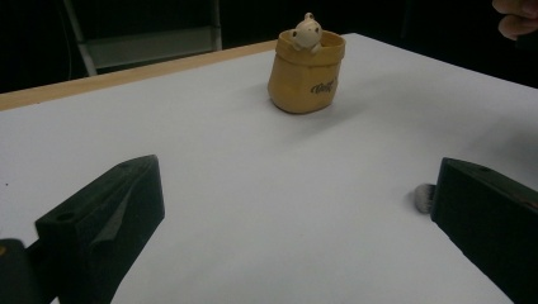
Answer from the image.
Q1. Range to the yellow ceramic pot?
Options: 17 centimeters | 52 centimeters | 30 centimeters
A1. 30 centimeters

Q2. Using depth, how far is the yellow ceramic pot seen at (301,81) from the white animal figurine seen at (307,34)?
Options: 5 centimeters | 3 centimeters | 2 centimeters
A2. 5 centimeters

